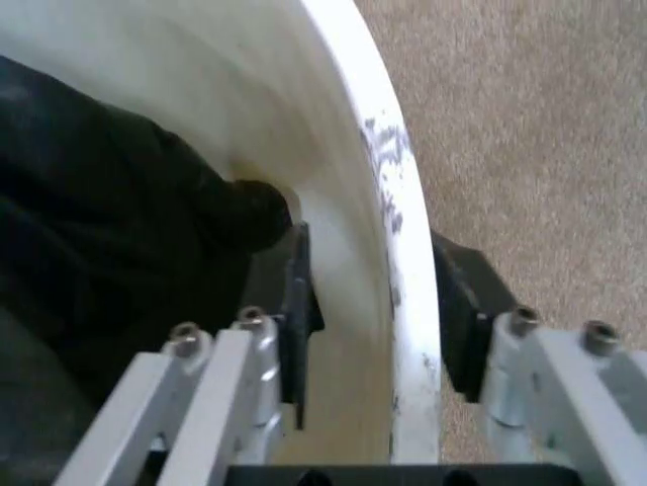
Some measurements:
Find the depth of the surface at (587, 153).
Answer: 30.3 cm
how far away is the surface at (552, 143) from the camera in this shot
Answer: 31.1 cm
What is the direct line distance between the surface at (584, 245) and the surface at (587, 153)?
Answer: 6.5 cm
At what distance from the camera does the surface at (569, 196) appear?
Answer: 30.3 cm
